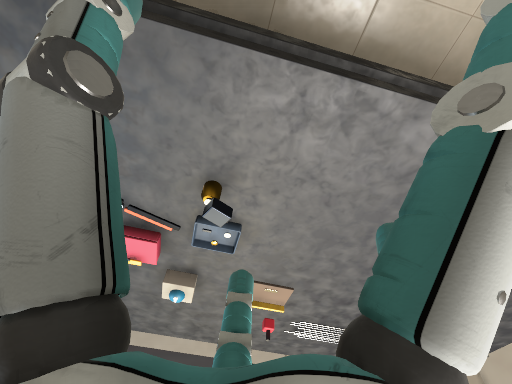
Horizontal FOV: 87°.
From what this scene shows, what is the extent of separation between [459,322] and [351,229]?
645mm

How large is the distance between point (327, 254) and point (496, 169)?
2.310 feet

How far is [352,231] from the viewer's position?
65.1 centimetres

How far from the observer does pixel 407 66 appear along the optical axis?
1.09 metres

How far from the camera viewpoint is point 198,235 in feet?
2.24

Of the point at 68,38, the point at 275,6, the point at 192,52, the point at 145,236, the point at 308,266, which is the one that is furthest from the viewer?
the point at 275,6

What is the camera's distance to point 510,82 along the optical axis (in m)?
0.05

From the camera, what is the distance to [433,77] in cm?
111.2

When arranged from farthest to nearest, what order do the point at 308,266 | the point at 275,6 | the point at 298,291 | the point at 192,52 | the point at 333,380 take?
the point at 275,6 → the point at 298,291 → the point at 308,266 → the point at 192,52 → the point at 333,380

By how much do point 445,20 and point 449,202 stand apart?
131.1 cm

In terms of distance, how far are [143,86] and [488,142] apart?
498 millimetres

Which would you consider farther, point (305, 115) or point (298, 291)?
point (298, 291)

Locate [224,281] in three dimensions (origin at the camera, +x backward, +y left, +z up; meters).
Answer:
(-0.816, 0.095, -0.270)

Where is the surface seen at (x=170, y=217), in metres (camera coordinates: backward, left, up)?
(-0.652, 0.206, -0.061)

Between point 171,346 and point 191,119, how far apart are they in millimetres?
1674

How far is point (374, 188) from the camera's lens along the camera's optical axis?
0.57 metres

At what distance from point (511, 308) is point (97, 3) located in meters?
1.19

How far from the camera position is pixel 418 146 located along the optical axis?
49.9cm

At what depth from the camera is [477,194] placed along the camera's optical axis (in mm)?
42

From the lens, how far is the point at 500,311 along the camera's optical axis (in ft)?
0.13

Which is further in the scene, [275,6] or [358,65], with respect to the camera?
[275,6]

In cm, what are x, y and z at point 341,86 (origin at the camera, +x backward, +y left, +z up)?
(-43.8, -13.9, 17.1)

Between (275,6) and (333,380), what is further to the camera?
(275,6)
